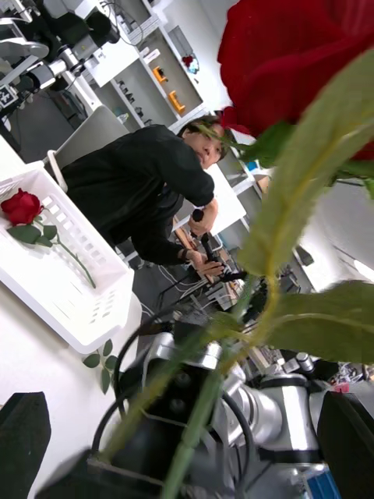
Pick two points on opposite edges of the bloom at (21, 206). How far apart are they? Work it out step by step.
Actual span ≈ 6.1 cm
Edge pixels: (13, 196), (32, 220)
Span in the image = √((32 - 13)² + (220 - 196)²) = 31 px
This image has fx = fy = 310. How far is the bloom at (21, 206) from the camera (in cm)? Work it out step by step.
Distance = focal length × actual span / span in the image = 310 × 6.1 / 31 = 61.0 cm
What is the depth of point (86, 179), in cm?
115.8
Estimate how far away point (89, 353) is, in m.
0.618
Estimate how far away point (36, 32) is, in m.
1.780
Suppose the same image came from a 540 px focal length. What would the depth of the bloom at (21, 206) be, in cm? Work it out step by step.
Distance = focal length × actual span / span in the image = 540 × 6.1 / 31 = 106.3 cm
